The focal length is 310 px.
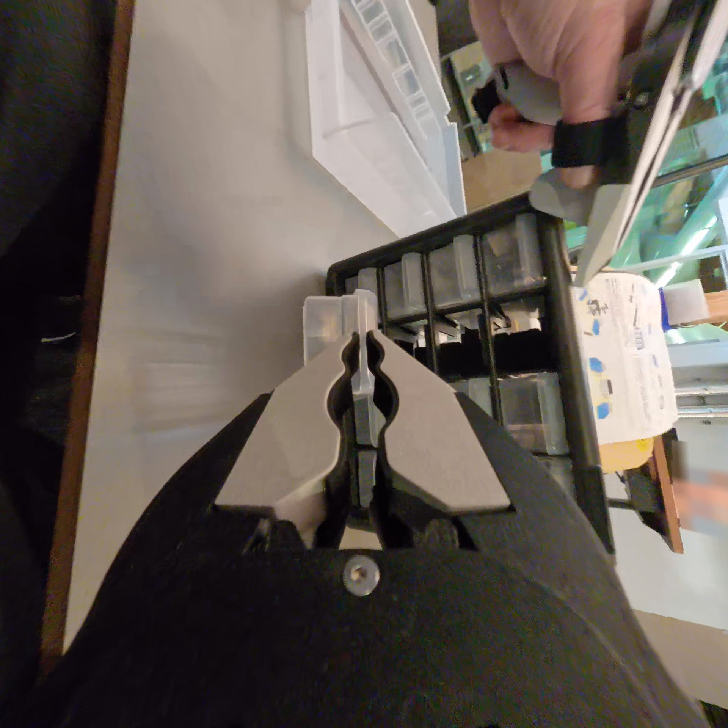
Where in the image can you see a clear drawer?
(329, 319)

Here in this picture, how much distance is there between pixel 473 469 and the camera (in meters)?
0.071

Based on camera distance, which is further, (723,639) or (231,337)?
(723,639)

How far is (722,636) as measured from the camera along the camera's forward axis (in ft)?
10.537

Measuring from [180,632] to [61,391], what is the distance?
16.6 cm

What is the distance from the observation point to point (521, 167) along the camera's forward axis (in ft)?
9.736

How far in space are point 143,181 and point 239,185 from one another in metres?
0.077

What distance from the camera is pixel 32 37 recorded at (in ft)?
0.504

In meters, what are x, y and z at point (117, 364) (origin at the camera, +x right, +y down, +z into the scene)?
(-0.133, 0.001, 0.166)

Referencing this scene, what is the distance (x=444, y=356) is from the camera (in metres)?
0.269

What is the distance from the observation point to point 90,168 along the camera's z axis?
171mm

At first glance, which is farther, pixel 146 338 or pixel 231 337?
pixel 231 337

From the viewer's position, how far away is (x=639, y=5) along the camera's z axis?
0.493 ft

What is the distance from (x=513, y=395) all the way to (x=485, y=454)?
173mm

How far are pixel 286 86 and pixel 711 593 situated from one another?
5.352 m

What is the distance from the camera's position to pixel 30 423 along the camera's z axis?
145 millimetres

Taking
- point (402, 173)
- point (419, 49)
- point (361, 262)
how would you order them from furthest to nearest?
point (419, 49), point (402, 173), point (361, 262)

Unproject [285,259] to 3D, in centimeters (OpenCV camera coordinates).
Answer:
(-7.3, -9.7, 28.4)
